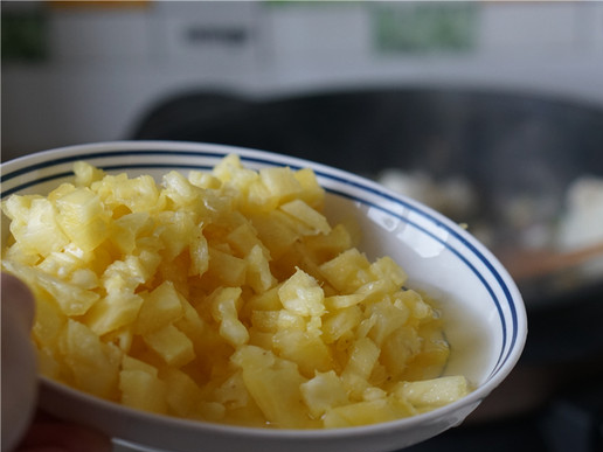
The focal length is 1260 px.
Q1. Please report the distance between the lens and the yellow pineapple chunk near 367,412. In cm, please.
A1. I'd say 35.0 cm.

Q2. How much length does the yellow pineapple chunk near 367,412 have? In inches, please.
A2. It's about 1.0 in long.

